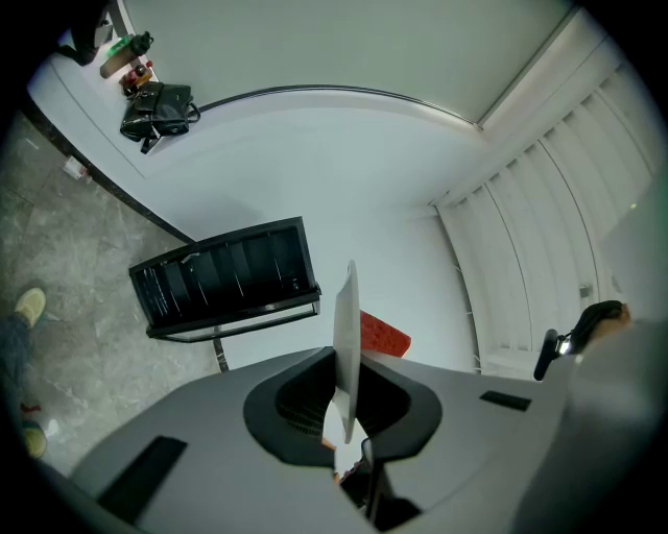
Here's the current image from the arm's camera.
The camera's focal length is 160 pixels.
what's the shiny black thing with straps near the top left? it looks like a black bag.
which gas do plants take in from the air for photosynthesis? carbon dioxide
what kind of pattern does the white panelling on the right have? raised parallel ridges
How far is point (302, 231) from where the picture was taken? 693 mm
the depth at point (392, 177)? 1118 mm
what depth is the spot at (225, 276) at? 841 mm
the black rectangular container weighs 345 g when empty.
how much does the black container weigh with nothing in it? 345 g
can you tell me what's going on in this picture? a fisheye view shows a gripper with black jaws around a thin white piece, over a white surface with a black rectangular container and some belongings nearby.
